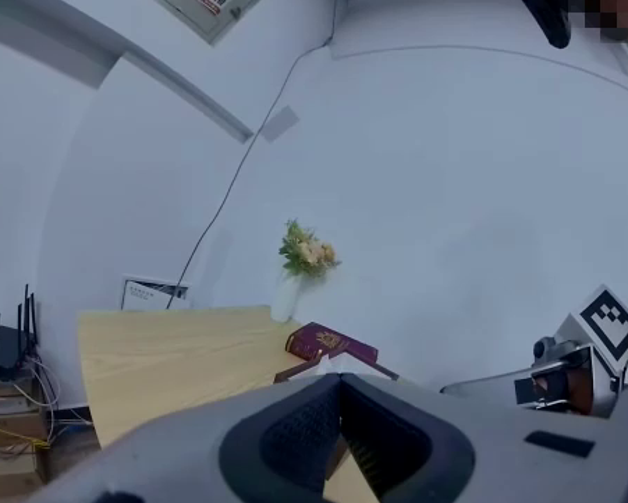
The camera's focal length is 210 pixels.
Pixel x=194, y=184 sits 0.856 m from the camera.
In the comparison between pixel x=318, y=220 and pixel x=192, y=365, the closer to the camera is pixel x=192, y=365.
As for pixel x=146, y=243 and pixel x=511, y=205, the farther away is pixel x=146, y=243.
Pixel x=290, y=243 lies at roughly 0.631 m from the camera.
